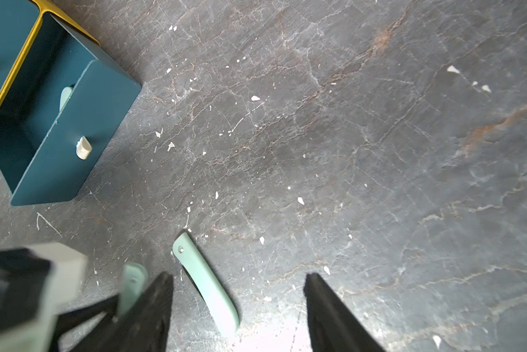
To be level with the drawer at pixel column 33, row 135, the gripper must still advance 26.0 cm.
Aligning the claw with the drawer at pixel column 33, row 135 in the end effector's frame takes 32.6 cm to the left and 4.5 cm down.
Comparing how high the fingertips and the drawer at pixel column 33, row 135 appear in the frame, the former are lower.
